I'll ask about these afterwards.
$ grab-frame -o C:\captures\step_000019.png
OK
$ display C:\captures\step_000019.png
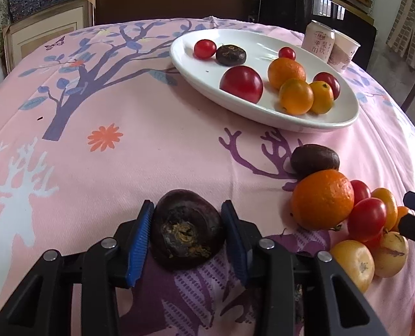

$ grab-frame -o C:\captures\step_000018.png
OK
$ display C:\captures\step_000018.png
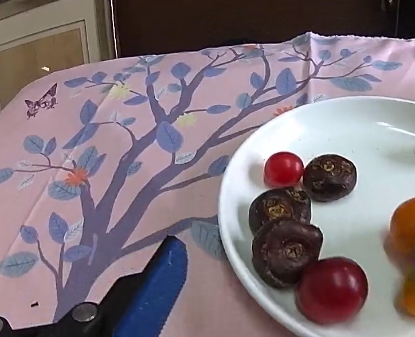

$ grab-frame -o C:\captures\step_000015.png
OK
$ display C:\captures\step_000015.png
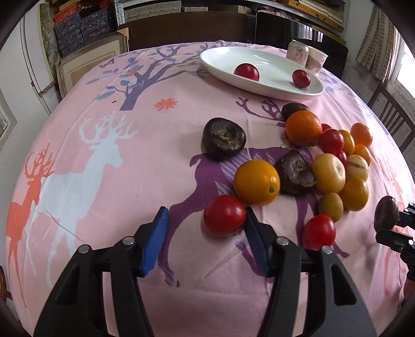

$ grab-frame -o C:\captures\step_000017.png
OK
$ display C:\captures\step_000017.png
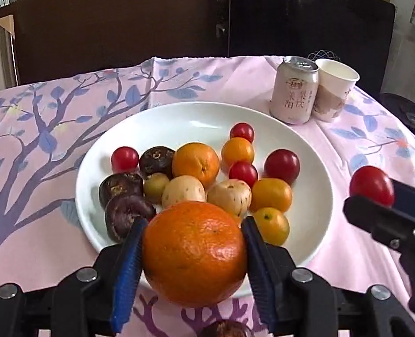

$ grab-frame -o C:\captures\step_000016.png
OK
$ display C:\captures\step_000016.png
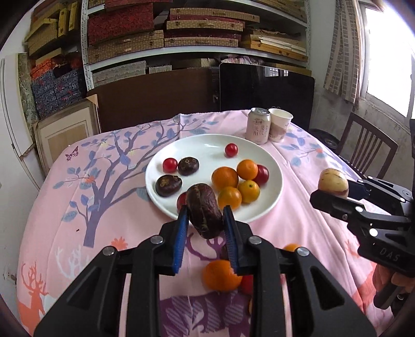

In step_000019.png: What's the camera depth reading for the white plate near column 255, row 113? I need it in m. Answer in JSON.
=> {"value_m": 0.150}
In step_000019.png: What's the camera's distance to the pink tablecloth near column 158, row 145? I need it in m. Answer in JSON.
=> {"value_m": 0.153}
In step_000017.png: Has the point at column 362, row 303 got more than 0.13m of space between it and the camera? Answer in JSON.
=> {"value": false}
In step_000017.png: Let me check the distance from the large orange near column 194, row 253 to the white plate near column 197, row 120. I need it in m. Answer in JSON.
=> {"value_m": 0.272}
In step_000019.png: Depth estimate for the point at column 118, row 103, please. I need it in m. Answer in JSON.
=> {"value_m": 0.180}
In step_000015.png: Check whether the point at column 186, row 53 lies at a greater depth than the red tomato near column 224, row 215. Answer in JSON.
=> {"value": true}
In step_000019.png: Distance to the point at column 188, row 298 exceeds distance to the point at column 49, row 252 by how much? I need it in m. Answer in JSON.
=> {"value_m": 0.036}
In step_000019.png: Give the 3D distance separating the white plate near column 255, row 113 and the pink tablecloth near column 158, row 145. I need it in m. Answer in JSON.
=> {"value_m": 0.081}
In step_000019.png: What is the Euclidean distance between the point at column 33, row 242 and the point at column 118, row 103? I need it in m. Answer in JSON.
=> {"value_m": 0.152}
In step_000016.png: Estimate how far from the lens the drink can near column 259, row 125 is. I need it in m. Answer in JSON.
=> {"value_m": 0.381}
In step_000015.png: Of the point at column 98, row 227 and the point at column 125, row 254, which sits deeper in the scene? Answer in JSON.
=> {"value": "point at column 98, row 227"}
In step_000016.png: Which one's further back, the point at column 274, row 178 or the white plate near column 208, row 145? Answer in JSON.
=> {"value": "white plate near column 208, row 145"}
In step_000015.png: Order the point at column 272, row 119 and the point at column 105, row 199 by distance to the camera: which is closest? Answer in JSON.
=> {"value": "point at column 105, row 199"}
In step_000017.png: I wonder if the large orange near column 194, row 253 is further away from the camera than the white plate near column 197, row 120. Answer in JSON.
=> {"value": false}
